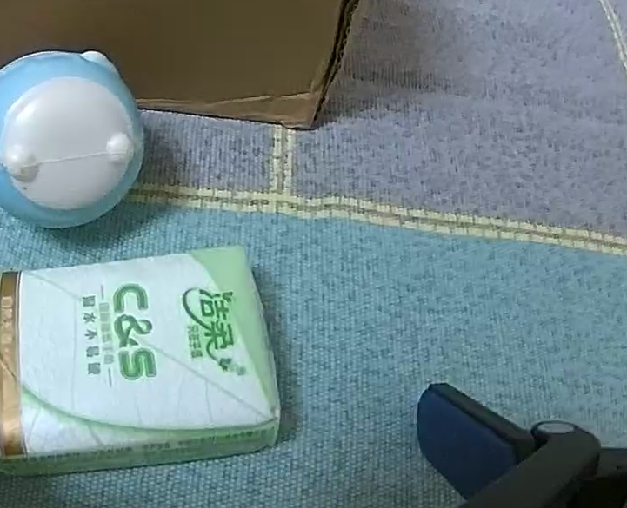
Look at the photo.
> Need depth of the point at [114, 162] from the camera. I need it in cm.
I'd estimate 14.7 centimetres.
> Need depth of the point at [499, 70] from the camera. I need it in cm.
I'd estimate 23.0 centimetres.
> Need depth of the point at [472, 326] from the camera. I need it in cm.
I'd estimate 17.4 centimetres.
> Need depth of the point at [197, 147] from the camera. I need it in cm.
I'd estimate 19.0 centimetres.
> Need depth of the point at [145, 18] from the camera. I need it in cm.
I'd estimate 15.8 centimetres.
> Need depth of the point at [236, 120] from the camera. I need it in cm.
I'd estimate 19.7 centimetres.
